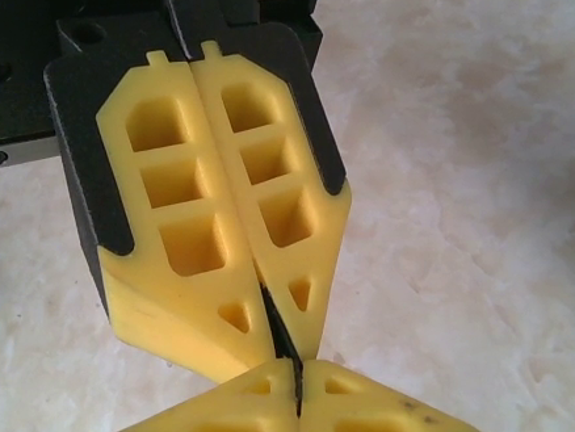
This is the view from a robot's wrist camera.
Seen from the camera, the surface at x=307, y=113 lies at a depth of 11 cm.
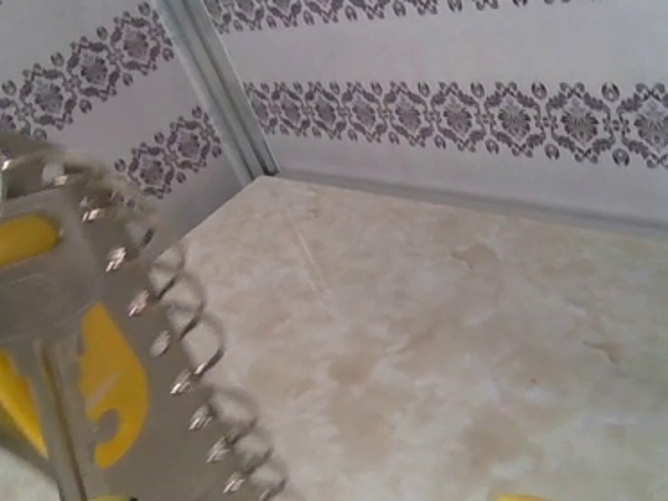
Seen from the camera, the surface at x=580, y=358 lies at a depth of 46 cm.
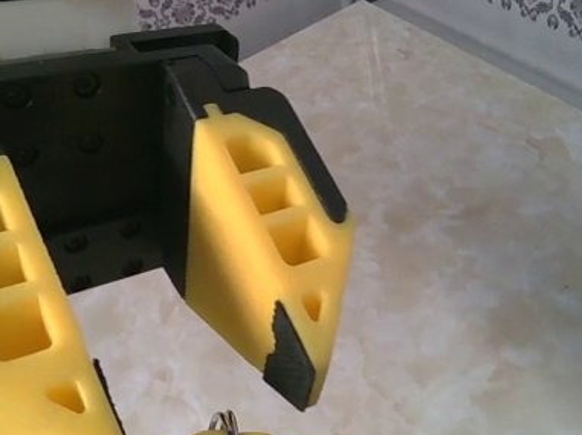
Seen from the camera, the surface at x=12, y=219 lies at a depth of 10 cm.
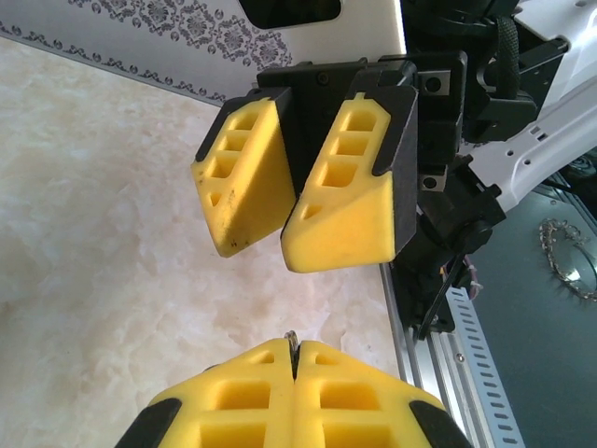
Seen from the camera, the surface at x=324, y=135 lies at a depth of 17 cm.
